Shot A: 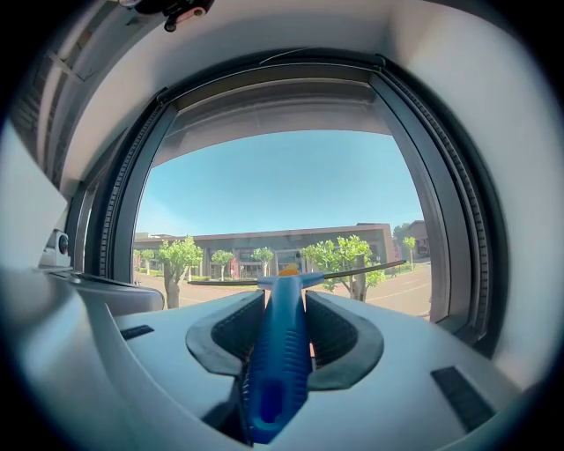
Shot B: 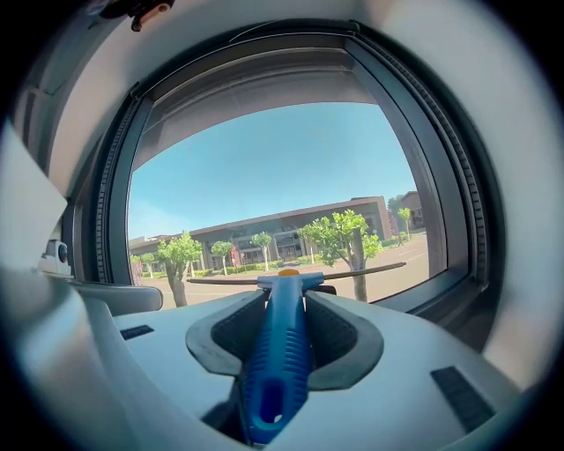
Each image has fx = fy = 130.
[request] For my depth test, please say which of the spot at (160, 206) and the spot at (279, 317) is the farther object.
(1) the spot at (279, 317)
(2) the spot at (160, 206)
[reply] 2
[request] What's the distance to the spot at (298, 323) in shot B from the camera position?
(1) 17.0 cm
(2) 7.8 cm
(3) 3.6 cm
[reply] 2
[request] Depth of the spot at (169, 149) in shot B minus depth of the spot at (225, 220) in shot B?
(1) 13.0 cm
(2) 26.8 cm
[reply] 1
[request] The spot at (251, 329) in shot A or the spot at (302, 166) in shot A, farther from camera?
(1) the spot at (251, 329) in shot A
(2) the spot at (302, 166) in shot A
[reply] 2
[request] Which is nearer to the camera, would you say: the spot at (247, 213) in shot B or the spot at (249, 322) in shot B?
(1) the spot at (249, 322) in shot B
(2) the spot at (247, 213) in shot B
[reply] 1
